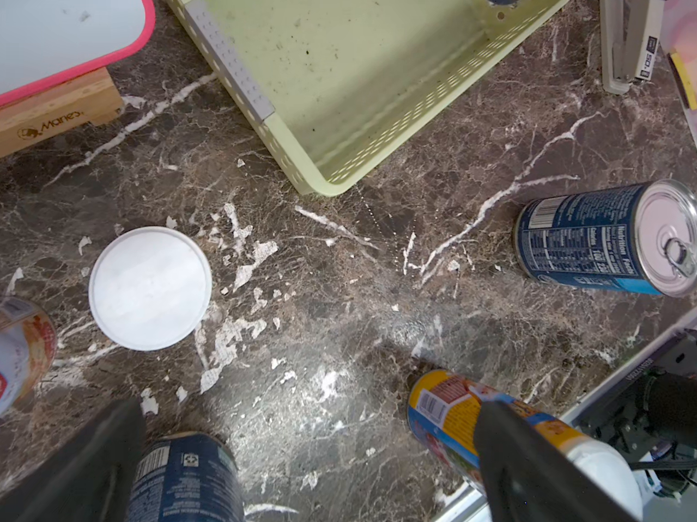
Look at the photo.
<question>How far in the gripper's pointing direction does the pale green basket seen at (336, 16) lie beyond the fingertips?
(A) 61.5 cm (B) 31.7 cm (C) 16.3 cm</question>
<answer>B</answer>
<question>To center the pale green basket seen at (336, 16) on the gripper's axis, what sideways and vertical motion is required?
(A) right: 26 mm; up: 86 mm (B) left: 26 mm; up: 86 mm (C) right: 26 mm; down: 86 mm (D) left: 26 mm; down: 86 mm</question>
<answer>A</answer>
